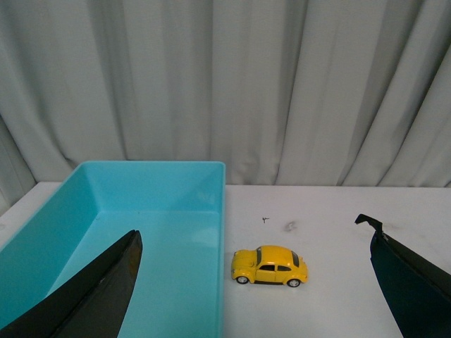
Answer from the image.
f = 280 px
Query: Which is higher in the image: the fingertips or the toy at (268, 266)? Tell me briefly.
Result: The fingertips are higher in the image.
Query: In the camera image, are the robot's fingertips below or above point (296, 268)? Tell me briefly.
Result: In the camera image, the robot's fingertips are above point (296, 268).
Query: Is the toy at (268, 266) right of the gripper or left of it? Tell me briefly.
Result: Relative to the end effector, the toy at (268, 266) falls on the right.
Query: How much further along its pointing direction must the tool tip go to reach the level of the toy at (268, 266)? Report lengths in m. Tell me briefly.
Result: The along-axis distance from the fingertips to the toy at (268, 266) works out to 0.179 m.
